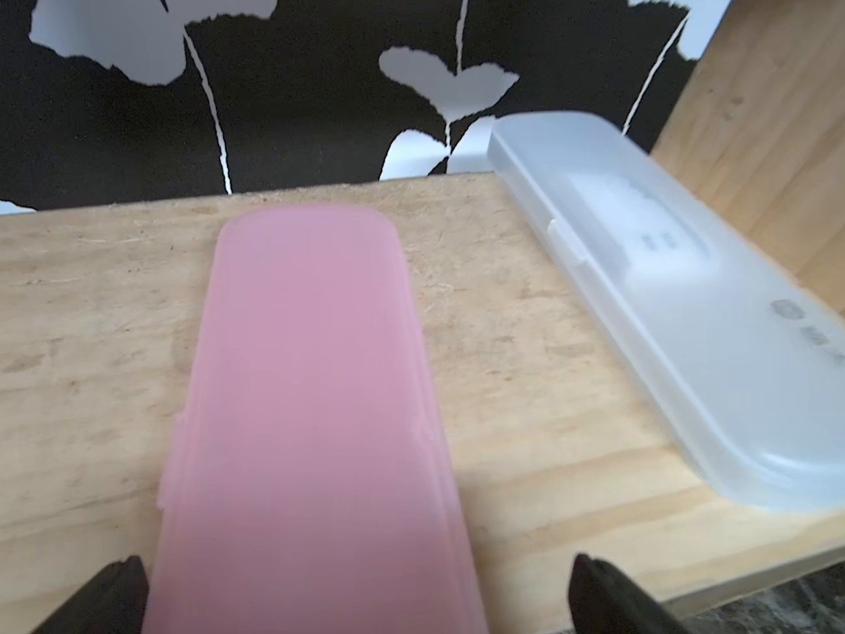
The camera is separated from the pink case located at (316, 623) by 9.2 cm.
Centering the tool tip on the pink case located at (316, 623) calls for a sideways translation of 1.0 cm left.
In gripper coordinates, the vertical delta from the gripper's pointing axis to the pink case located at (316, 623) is 0.5 cm down.
